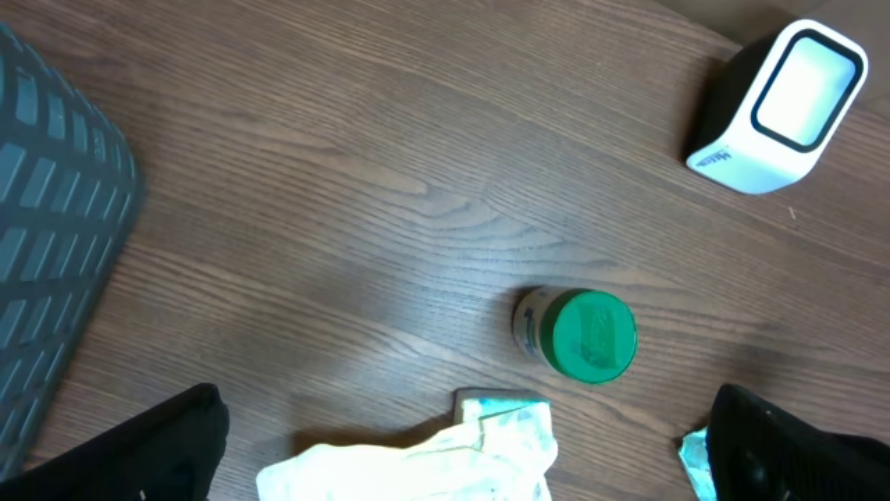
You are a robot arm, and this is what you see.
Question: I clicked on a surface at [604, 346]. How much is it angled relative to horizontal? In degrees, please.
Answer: 1

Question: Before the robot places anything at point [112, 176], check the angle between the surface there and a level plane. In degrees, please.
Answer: 83

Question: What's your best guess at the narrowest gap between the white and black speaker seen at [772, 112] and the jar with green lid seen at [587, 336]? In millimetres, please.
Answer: 175

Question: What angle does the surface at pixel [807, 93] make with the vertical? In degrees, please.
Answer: 73

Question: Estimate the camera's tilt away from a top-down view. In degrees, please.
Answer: 11

